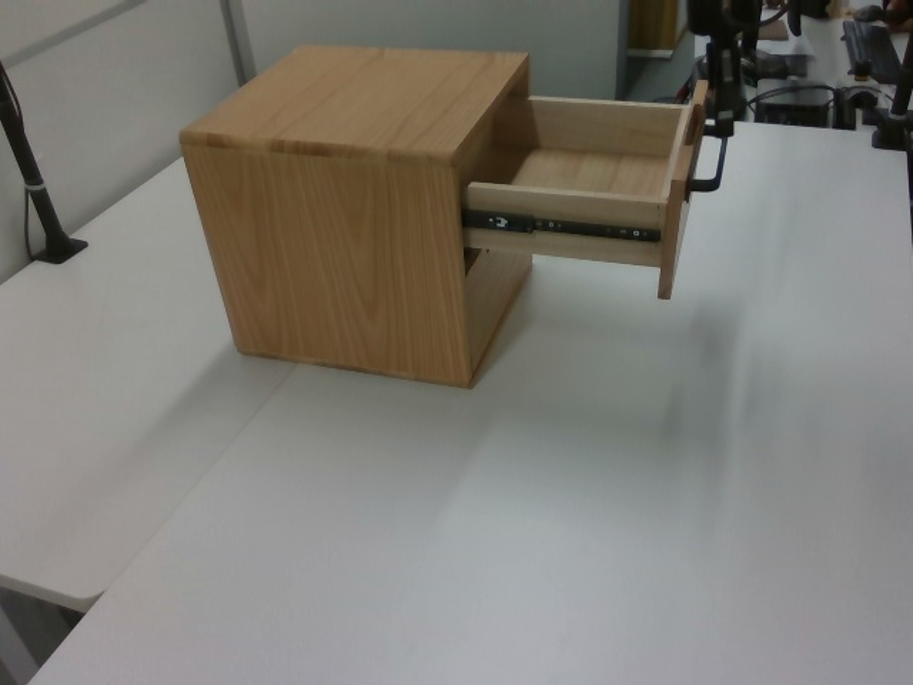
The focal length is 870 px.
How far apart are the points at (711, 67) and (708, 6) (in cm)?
7.3
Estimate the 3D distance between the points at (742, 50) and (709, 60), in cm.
3.5
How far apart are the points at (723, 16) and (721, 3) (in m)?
0.01
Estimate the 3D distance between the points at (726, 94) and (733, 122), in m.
0.07
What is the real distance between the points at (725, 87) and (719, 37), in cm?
5.2
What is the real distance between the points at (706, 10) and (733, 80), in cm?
7.9
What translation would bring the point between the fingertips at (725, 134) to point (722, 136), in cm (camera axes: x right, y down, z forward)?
-0.5, 0.3, -0.5
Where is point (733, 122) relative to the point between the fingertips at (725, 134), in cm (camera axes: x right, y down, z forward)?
0.5, -1.1, -1.7
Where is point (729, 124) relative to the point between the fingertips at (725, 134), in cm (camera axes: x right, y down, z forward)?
-0.2, -0.7, -2.1
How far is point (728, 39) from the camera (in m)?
0.93
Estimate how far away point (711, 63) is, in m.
0.97
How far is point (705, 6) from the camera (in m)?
0.92
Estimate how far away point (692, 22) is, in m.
0.95
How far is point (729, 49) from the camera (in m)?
0.94
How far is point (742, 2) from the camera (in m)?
0.91
